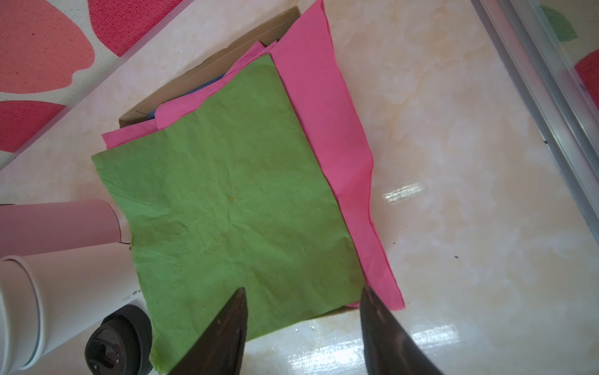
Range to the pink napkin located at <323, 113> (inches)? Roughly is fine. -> Its depth is about 6 inches.
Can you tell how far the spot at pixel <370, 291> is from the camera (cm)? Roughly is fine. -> It's 9 centimeters away.
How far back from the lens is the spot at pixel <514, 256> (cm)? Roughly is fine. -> Estimated at 16 centimeters.
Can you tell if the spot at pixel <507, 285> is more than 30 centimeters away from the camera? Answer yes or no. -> no
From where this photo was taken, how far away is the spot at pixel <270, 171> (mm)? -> Somewhere near 181 millimeters.
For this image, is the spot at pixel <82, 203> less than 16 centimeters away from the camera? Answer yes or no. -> no
